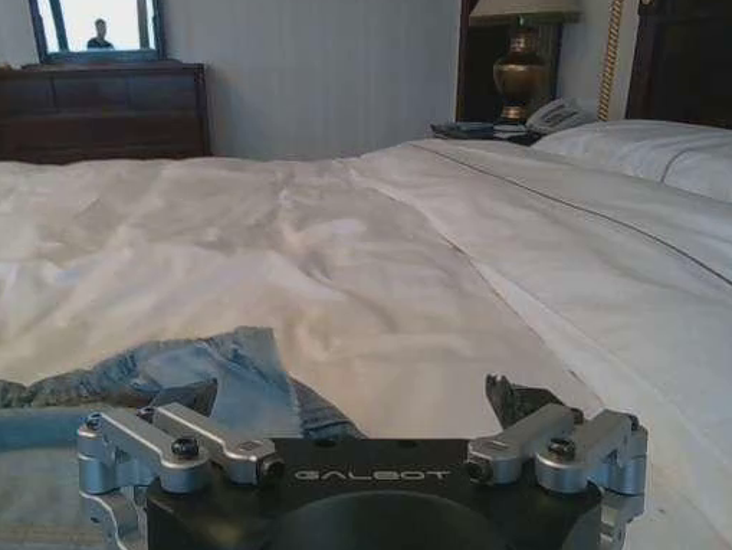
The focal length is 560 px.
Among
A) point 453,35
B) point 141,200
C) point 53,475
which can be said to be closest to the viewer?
point 53,475

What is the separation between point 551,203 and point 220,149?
9.498 ft

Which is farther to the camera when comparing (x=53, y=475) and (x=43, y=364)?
(x=43, y=364)

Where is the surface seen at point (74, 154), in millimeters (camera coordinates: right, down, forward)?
(-1508, -622, 2783)

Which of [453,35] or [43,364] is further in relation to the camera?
[453,35]

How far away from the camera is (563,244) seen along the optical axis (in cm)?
69.3

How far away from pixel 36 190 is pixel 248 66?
2.35m

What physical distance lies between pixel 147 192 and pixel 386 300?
75.1 centimetres

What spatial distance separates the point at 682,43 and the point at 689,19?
0.07 m

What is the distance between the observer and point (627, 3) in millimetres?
1993

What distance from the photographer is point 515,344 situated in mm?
541

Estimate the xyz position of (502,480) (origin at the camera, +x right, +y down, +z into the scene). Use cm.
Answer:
(3.2, 4.8, 13.5)

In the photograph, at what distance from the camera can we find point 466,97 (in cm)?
349.2

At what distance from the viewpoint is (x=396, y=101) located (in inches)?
139.43

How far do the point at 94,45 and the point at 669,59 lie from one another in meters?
2.84

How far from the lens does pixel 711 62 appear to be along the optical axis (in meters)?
1.64

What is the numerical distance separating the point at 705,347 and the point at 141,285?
0.59 meters

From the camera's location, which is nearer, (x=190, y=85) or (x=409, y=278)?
(x=409, y=278)

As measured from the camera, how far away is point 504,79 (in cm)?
232.1

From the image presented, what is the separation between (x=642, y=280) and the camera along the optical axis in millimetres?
576

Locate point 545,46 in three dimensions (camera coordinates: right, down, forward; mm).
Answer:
(757, -966, 2402)

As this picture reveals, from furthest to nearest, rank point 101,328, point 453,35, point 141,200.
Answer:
point 453,35 → point 141,200 → point 101,328

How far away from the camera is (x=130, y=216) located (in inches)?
39.05
